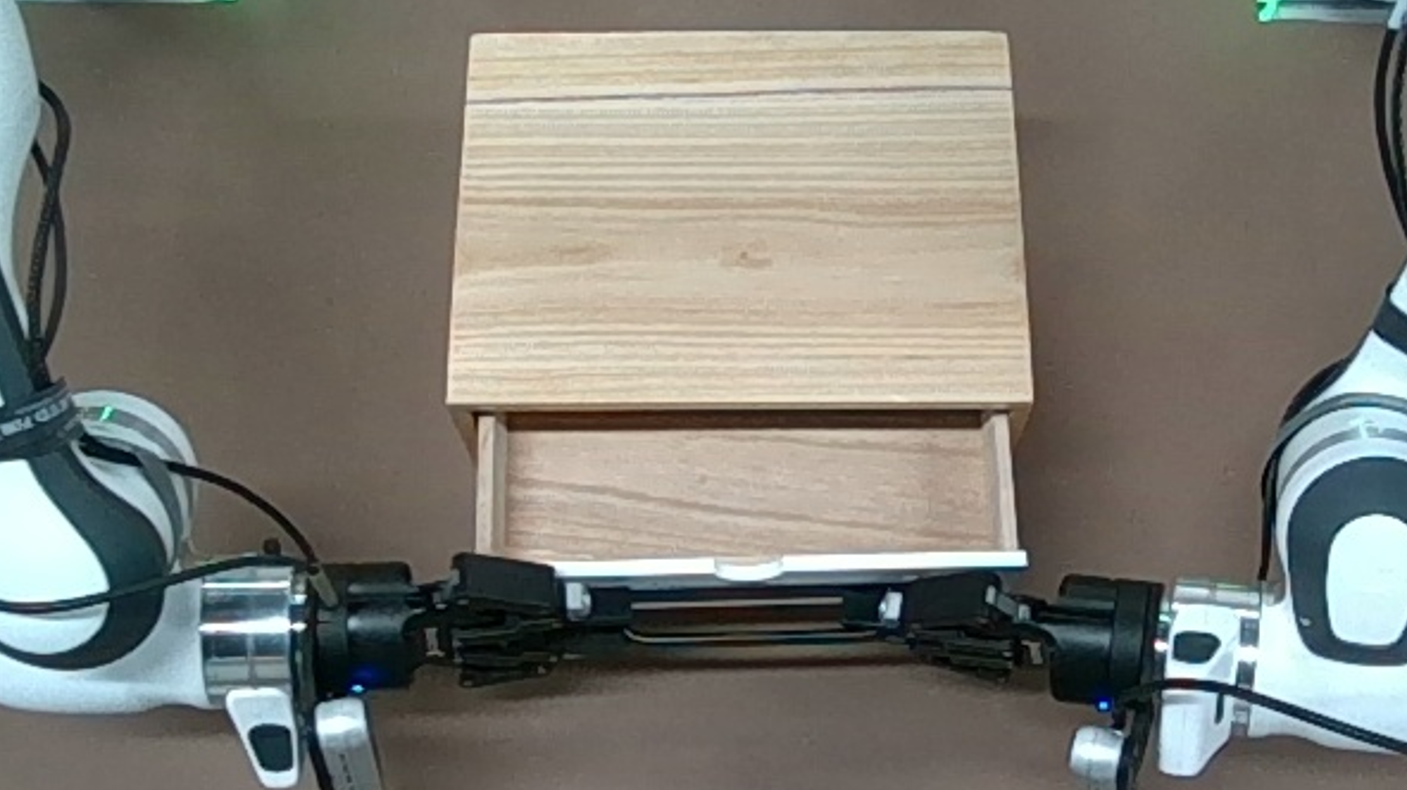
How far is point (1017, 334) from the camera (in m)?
0.93
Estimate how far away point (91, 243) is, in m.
1.19
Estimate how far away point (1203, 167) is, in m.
1.21
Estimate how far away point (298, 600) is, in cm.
86.6
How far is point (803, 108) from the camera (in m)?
0.98
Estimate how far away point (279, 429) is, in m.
1.14
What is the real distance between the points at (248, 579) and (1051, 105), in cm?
73.2
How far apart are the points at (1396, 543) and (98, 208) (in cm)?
96.2
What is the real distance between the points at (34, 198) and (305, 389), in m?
0.28
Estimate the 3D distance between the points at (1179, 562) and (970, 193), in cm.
32.6
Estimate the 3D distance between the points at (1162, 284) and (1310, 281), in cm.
11.1
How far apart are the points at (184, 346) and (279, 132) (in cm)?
19.6
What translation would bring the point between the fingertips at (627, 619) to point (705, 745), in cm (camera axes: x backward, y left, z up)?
-14.4, -4.4, -9.5
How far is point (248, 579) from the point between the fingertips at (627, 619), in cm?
21.6
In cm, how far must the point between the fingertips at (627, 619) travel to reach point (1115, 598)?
28.2
